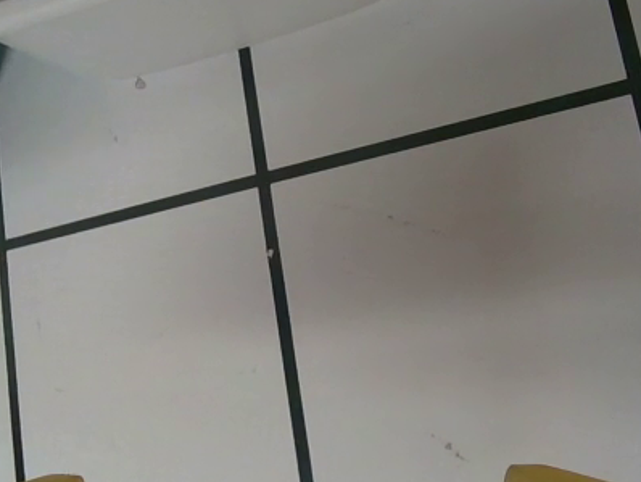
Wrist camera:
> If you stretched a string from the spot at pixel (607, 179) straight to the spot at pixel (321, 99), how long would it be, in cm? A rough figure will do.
8 centimetres
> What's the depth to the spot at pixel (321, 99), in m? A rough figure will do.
0.18 metres
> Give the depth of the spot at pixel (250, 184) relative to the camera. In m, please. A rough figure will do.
0.19 metres
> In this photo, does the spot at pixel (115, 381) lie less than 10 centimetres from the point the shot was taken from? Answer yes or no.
no
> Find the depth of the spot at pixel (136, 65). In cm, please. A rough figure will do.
19 centimetres
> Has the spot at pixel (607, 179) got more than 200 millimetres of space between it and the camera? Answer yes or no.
no
